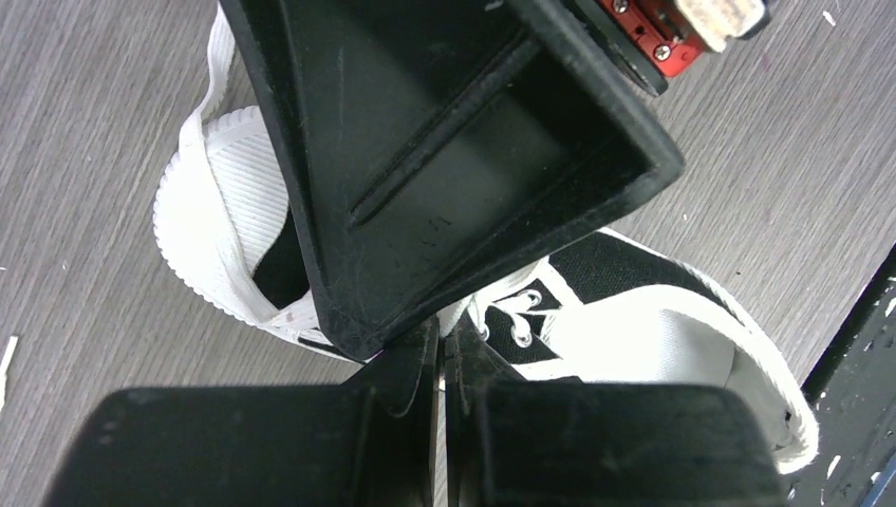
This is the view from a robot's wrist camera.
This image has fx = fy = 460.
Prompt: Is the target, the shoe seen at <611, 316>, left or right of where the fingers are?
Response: I'd say right.

